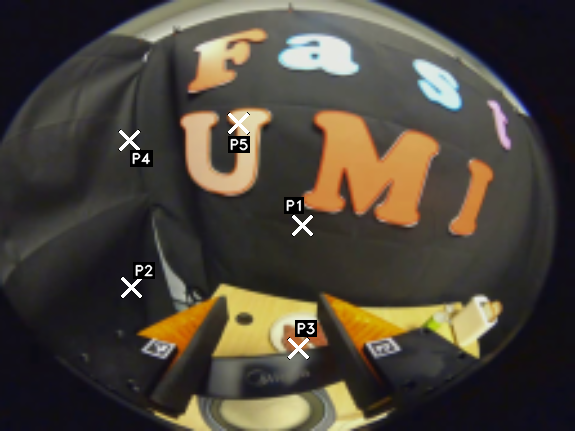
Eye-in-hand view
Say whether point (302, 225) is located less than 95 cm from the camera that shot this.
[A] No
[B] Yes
B
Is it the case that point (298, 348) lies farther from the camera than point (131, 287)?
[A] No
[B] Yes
A
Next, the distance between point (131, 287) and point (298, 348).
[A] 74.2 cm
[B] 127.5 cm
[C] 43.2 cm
A
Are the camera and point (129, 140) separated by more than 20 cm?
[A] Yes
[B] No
A
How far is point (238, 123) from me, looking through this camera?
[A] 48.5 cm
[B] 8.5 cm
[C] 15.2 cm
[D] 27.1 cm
A
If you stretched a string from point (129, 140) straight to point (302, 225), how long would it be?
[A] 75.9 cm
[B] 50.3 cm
A
